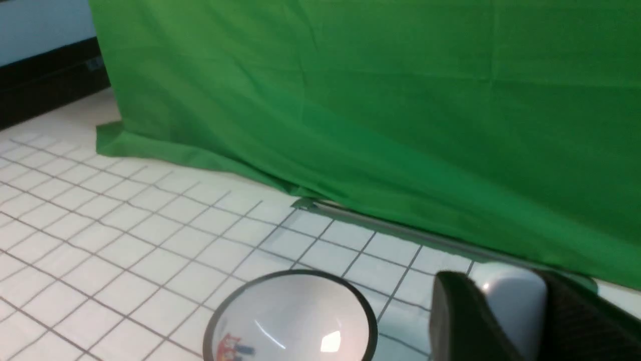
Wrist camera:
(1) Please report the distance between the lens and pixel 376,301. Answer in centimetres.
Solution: ~38.1 centimetres
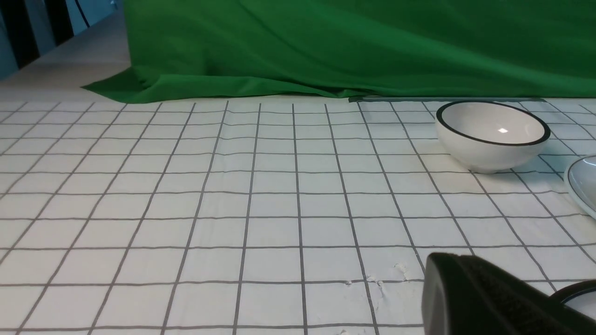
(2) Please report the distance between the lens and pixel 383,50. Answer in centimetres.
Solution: ~61.0 centimetres
